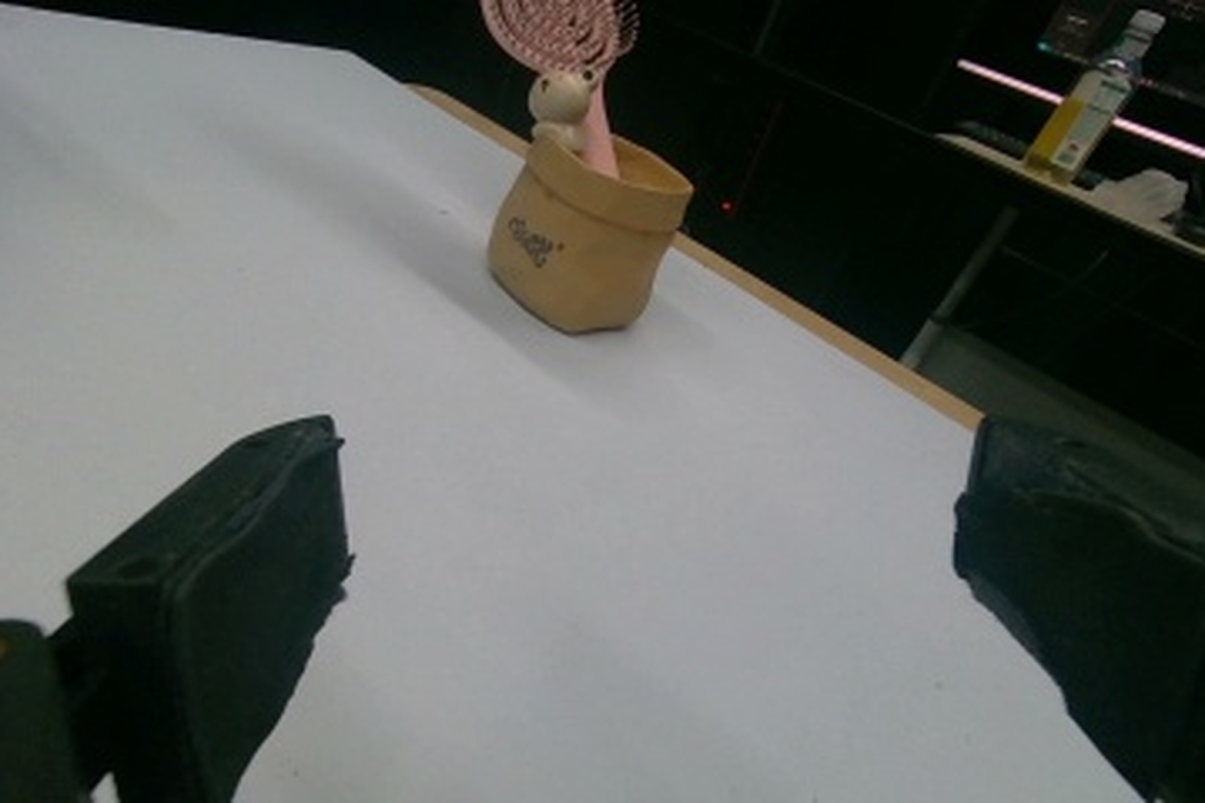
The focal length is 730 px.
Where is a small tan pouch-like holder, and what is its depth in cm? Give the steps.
Pixel: (584, 225)
Opposite edges: (507, 200), (656, 260)
Span in pixels = sqrt((656 - 507)^2 + (260 - 200)^2) = 161 px
Physical span ≈ 7.5 cm
Depth = focal length * physical span / span in pixels = 730 * 7.5 / 161 = 34.0 cm
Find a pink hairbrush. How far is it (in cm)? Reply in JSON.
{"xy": [564, 38], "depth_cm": 33.4}
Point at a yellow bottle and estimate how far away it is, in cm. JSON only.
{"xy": [1072, 132], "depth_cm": 111.1}
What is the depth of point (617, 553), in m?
0.231
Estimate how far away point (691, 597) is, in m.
0.226
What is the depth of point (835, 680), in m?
0.216
